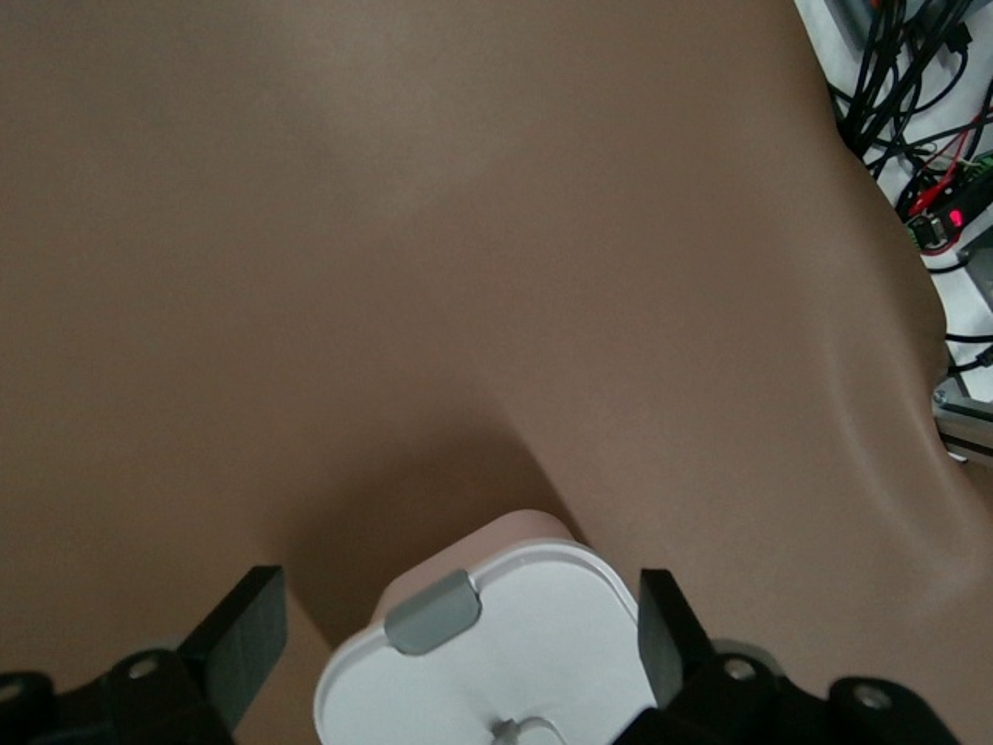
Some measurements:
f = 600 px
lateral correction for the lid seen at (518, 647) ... right
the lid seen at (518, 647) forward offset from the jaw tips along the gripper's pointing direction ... 23.0 cm
